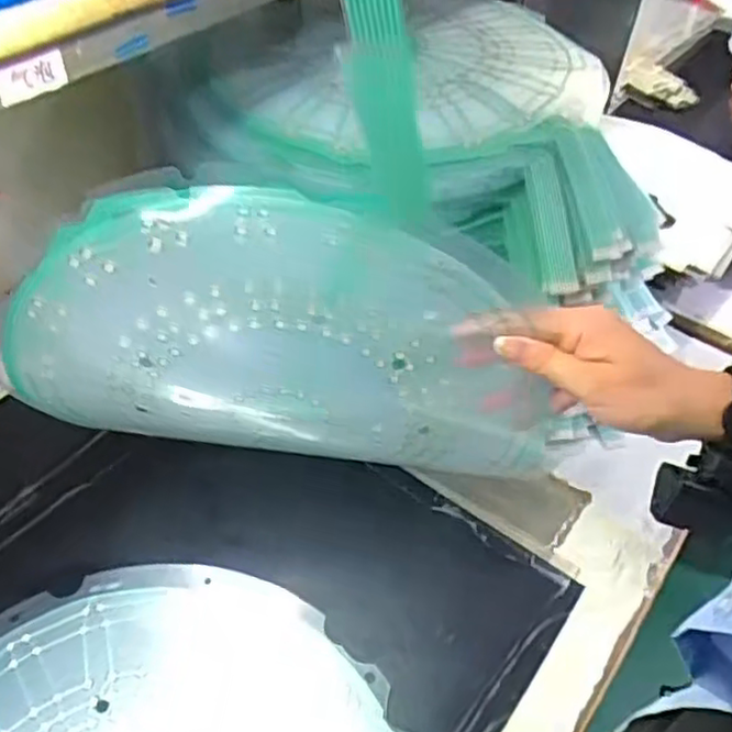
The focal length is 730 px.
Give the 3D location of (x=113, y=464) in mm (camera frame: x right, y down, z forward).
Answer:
(-208, 81, 601)

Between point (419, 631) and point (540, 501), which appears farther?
point (540, 501)

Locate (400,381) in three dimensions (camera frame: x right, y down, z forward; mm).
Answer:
(21, 10, 452)

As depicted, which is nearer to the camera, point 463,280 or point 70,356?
point 463,280

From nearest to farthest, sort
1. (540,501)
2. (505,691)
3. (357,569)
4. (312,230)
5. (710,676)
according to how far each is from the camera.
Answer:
1. (710,676)
2. (312,230)
3. (505,691)
4. (357,569)
5. (540,501)

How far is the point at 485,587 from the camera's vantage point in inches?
21.68

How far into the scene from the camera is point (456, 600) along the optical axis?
0.543 metres

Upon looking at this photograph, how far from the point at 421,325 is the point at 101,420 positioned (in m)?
0.246

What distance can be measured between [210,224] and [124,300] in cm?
7.6

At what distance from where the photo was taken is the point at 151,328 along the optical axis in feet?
1.402

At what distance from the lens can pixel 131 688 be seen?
1.608 feet

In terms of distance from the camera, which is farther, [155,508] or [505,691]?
[155,508]

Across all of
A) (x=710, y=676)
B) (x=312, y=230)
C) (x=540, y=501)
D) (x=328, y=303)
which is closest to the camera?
(x=710, y=676)

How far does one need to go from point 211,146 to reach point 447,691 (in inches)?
17.71

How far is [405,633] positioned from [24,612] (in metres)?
0.272

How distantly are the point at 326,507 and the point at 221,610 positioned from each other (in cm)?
11.6

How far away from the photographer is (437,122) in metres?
0.590

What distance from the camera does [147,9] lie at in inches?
15.67

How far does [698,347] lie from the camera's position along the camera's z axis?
745mm

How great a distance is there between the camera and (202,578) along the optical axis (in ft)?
1.783

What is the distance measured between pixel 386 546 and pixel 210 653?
0.151 m

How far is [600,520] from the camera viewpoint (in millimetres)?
600

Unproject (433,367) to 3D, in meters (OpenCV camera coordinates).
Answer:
(0.041, 0.001, 0.444)
